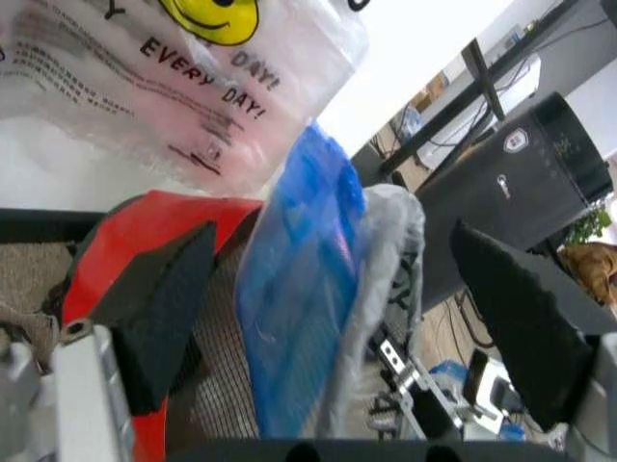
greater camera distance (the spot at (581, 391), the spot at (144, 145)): The spot at (144, 145).
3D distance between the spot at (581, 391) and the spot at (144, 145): 13.8 inches.
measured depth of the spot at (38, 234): 15.8 inches.
